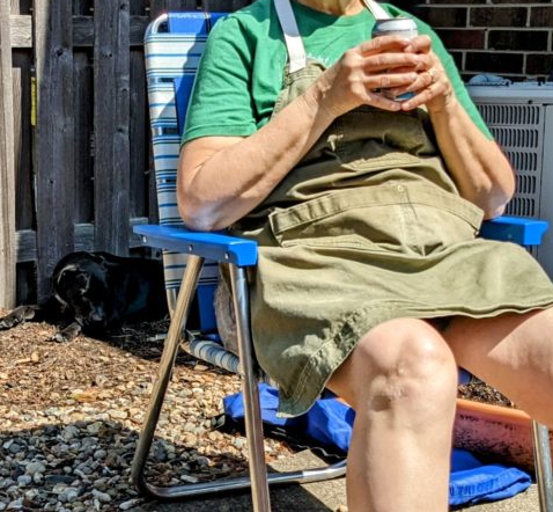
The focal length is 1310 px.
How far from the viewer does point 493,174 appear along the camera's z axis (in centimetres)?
271

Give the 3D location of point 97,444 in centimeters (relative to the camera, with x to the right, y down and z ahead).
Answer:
(-47, 49, 341)

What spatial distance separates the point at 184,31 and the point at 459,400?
3.68 ft

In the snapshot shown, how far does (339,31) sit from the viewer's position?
2.77 m

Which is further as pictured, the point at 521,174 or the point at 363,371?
the point at 521,174

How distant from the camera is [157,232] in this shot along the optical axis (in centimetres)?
263

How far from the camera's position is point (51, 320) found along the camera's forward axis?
456 centimetres

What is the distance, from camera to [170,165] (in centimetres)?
294

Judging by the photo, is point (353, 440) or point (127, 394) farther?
point (127, 394)

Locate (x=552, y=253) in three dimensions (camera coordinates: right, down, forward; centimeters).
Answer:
(95, -1, 450)

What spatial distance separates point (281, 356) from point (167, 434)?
1277mm

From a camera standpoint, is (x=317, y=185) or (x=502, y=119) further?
(x=502, y=119)

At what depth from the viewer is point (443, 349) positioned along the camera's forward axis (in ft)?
7.05

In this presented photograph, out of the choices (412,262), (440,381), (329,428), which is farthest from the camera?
(329,428)

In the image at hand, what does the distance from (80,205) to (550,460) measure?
268 centimetres

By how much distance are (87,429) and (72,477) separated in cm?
33

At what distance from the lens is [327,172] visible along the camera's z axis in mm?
2628

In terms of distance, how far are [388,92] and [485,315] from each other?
47 centimetres

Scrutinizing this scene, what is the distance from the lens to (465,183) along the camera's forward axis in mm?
2691

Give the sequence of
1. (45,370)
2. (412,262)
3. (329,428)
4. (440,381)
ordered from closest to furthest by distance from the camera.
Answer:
(440,381), (412,262), (329,428), (45,370)

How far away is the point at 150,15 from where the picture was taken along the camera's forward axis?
504 centimetres

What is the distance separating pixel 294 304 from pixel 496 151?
0.65 m

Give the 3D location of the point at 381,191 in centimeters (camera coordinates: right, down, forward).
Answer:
(21, -13, 260)
